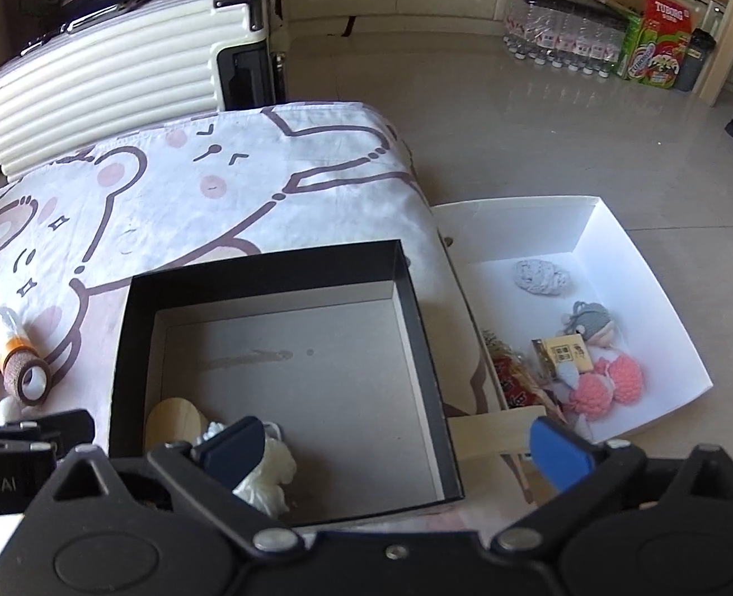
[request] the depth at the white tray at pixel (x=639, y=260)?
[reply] 448 mm
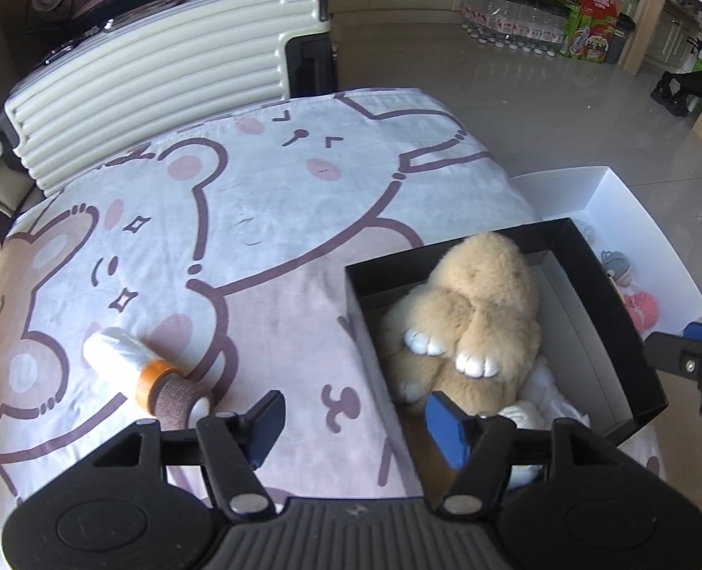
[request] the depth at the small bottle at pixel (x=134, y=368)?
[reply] 231 mm
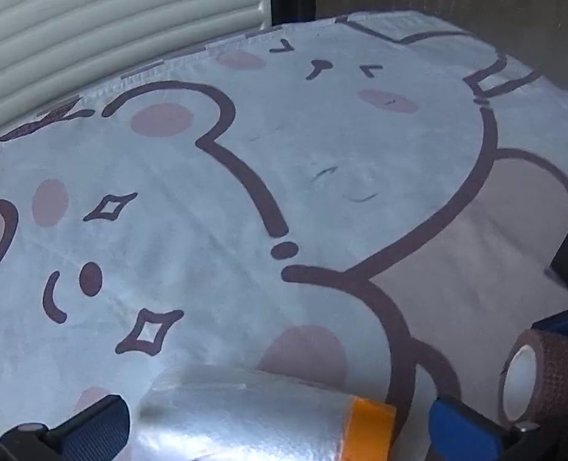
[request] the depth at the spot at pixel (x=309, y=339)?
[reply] 207 mm
